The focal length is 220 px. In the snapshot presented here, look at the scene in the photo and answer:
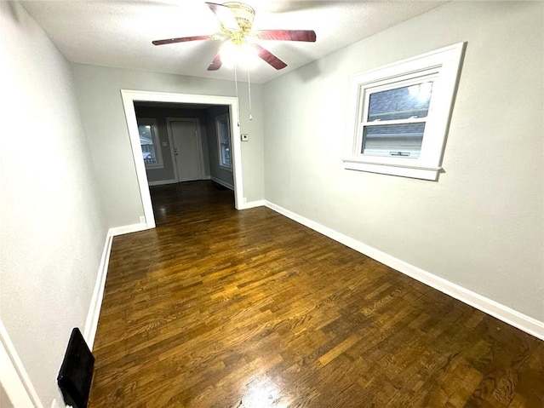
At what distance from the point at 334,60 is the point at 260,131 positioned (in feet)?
6.16

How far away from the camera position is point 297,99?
10.7 feet

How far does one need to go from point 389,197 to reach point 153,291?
2.54m

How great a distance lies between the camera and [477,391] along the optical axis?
4.11 ft

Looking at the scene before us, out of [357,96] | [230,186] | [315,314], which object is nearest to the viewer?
[315,314]

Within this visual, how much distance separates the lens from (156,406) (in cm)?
119

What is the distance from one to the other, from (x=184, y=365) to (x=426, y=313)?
186 cm

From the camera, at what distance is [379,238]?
2.52 metres

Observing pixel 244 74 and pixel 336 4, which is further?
pixel 244 74

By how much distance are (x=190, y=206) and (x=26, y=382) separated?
391 centimetres

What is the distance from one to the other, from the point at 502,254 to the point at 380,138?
143cm

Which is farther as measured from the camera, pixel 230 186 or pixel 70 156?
pixel 230 186

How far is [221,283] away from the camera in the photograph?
7.20 feet

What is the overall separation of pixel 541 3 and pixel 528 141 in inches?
31.6

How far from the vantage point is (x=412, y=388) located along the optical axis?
1.27m

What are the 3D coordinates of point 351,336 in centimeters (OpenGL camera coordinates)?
(58, -96, -161)

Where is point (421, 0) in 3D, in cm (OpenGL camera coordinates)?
(111, 151, -164)

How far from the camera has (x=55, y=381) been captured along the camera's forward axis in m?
1.08

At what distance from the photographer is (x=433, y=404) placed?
119cm

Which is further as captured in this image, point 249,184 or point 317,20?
point 249,184

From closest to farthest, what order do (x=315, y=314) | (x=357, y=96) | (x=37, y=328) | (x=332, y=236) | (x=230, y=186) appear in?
(x=37, y=328), (x=315, y=314), (x=357, y=96), (x=332, y=236), (x=230, y=186)

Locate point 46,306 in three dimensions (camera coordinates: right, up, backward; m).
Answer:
(-1.13, -0.51, -1.11)

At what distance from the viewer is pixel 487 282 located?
178 centimetres
